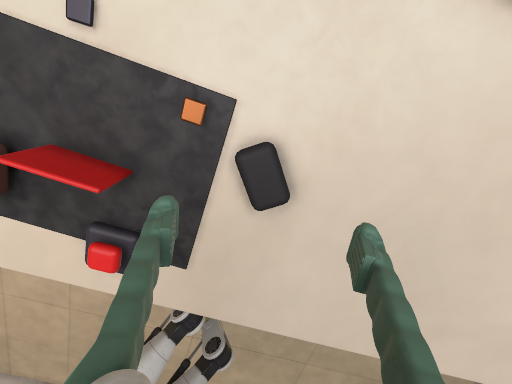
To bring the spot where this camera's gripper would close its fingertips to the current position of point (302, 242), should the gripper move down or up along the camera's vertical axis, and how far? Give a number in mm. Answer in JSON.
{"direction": "down", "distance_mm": 64}

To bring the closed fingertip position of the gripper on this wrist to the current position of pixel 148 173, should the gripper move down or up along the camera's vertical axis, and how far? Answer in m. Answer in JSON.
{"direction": "up", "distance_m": 0.056}

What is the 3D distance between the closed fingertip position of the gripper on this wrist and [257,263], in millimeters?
305

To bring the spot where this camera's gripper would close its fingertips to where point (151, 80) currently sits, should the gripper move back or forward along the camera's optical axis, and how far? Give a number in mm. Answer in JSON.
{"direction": "forward", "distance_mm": 172}

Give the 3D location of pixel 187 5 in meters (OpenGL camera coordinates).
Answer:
(-0.089, 0.242, -0.318)

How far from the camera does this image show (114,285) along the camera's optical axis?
48.6 centimetres

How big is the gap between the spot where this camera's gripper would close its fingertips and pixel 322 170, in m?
0.248

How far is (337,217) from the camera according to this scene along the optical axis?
1.385 ft

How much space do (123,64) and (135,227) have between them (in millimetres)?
259

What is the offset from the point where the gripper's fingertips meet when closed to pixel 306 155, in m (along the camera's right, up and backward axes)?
(0.073, 0.084, -0.210)

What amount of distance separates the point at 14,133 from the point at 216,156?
312 mm

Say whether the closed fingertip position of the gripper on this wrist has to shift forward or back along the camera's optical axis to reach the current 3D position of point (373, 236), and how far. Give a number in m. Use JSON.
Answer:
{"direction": "back", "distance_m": 0.018}

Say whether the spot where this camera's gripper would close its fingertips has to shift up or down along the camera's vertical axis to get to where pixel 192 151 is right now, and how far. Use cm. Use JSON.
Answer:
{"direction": "up", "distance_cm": 9.0}

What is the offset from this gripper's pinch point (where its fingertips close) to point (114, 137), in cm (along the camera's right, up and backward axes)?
(-22.4, 11.0, -20.2)

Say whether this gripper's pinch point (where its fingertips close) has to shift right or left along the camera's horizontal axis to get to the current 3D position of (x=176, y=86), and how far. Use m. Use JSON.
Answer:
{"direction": "left", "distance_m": 0.119}

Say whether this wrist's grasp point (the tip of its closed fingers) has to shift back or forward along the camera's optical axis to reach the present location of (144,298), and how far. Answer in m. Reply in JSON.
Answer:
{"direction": "back", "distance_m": 0.081}

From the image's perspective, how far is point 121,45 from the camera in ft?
1.102

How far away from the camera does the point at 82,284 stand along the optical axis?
0.487m

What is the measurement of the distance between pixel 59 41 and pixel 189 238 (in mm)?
340

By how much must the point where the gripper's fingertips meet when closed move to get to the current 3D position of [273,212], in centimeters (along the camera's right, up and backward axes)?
(2.4, -0.9, -24.7)
